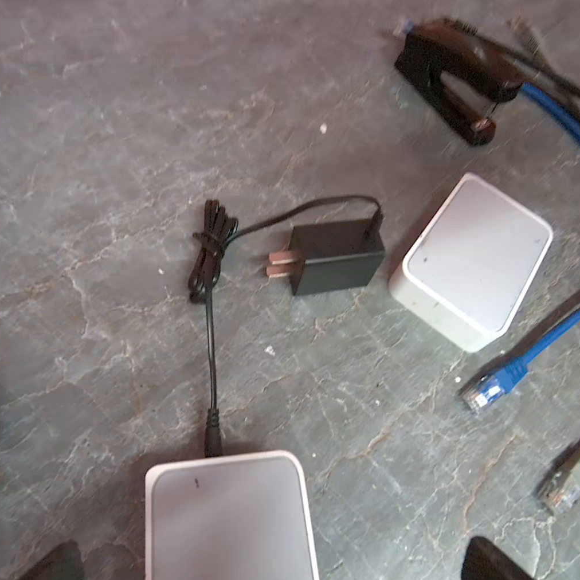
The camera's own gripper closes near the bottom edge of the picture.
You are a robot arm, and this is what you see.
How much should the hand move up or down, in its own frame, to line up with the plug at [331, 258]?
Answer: 30 mm up.
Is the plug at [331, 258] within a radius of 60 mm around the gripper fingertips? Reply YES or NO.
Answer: NO.
